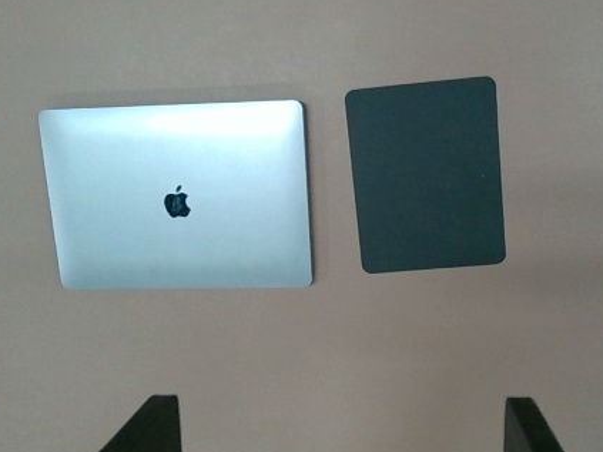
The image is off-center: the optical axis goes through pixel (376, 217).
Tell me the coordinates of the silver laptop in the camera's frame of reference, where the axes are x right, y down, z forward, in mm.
(-221, -24, 631)
